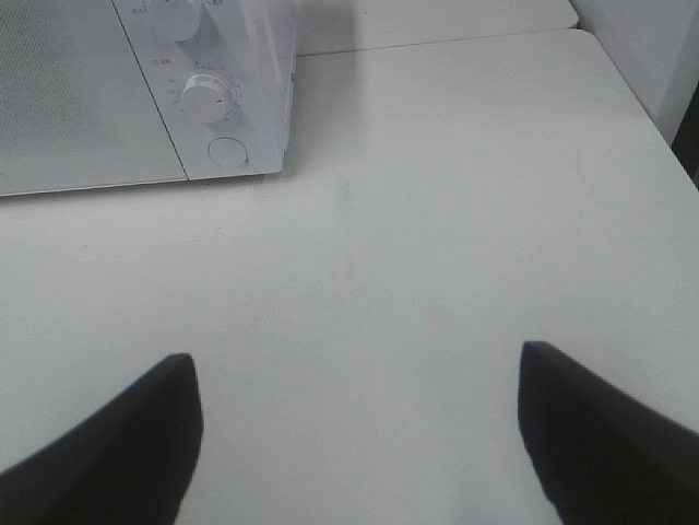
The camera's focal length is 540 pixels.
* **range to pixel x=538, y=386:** 11 centimeters.
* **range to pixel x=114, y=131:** 48 centimeters.
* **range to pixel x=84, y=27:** 41 centimeters.
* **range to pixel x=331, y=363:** 39 centimeters.
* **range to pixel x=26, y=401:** 39 centimeters.
